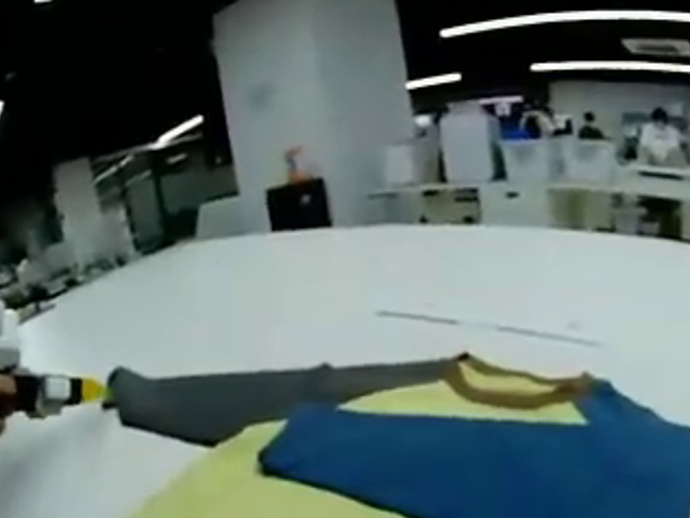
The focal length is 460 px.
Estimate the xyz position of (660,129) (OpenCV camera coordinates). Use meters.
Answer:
(3.840, -1.989, 4.795)

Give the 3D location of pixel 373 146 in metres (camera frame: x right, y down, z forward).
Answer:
(0.190, -0.834, 3.328)

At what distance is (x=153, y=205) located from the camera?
19.242 feet

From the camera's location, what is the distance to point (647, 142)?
4.857 m

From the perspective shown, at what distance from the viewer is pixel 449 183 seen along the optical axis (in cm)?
262.4

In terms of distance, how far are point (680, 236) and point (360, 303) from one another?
474.9 cm

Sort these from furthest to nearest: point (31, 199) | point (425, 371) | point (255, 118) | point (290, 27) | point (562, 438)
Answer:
point (31, 199) > point (255, 118) > point (290, 27) > point (425, 371) > point (562, 438)

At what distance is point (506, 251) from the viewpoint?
2.777 feet

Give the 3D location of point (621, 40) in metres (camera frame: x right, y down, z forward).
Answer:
(3.560, -3.388, 5.120)

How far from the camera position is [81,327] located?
3.107 feet

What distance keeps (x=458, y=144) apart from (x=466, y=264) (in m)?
1.911

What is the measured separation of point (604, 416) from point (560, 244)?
0.628 meters

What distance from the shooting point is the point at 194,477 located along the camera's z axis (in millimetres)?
308

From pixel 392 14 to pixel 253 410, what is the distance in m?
3.887

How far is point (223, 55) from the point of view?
3382 millimetres

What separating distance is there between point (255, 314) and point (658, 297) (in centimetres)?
59.1

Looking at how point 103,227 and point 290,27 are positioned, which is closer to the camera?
point 290,27

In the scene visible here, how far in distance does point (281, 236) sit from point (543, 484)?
1405mm

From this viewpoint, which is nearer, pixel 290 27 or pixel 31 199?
pixel 290 27

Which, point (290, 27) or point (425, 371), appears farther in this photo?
point (290, 27)

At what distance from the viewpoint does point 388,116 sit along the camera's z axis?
3.470 m

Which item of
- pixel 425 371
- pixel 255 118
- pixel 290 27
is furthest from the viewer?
pixel 255 118

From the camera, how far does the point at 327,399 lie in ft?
1.302
